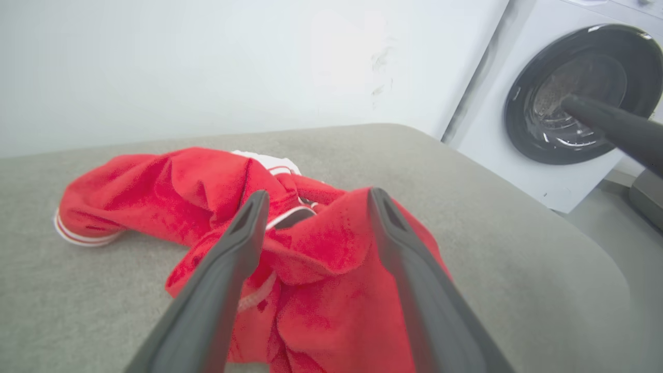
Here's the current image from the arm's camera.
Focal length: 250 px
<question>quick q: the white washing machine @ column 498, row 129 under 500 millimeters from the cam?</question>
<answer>no</answer>
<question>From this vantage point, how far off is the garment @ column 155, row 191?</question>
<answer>205 millimeters</answer>
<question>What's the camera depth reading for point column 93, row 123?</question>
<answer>441 millimeters</answer>
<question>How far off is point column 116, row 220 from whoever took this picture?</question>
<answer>183 millimeters</answer>
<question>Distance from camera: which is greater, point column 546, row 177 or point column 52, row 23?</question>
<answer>point column 546, row 177</answer>
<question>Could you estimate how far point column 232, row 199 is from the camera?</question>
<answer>191 millimeters</answer>
